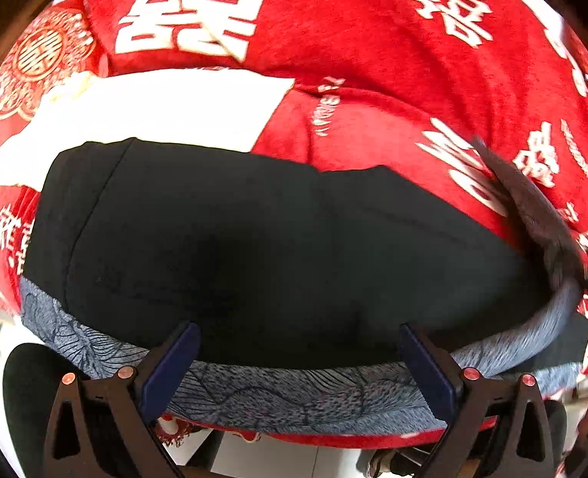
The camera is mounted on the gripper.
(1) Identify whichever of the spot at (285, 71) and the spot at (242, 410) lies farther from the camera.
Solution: the spot at (285, 71)
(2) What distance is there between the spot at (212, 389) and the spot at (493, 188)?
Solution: 45.9 cm
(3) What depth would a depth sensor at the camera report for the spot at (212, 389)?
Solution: 8.8 cm
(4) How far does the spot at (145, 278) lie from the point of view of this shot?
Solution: 10.8 cm
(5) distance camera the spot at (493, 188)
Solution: 29.2 cm
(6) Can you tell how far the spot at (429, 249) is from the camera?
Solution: 14.4 cm
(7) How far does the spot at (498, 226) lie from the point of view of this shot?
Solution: 22.2 cm
